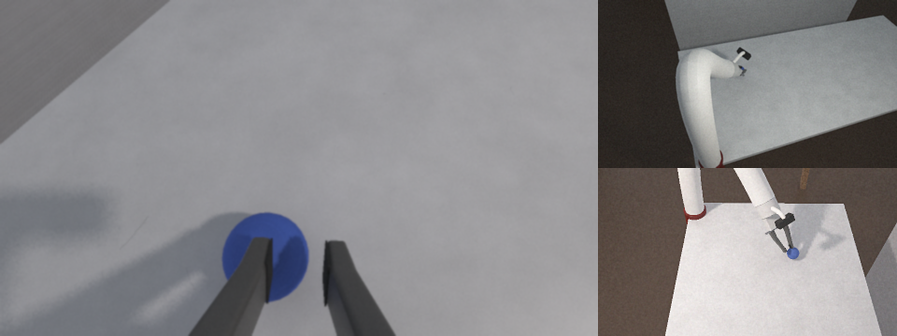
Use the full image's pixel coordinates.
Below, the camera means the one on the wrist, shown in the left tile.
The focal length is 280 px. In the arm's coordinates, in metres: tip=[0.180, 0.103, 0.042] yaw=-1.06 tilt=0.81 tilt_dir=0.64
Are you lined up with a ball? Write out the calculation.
Ball: at (284, 250)
Going straight down, the gripper lands at: (303, 263)
Error right in the image ~ -0.007 m
Error up in the image ~ 0.004 m
Image right, in the arm's axes = (cos(yaw), sin(yaw)) = (cos(-1.06), sin(-1.06)) = (0.489, -0.872)
Image up, in the arm's axes = (-sin(yaw), cos(yaw)) = (0.872, 0.489)
Move = error right * image right + error up * image up = -0.007 * (0.489, -0.872) + 0.004 * (0.872, 0.489) = (0.000, 0.008) m
Target = tip + move = (0.180, 0.103) + (0.000, 0.008) = (0.180, 0.111) m
Length of the move = sqrt(0.000**2 + 0.008**2) = 0.008 m
Lined up (within 0.02 m)? 0.008 < 0.02, so yes
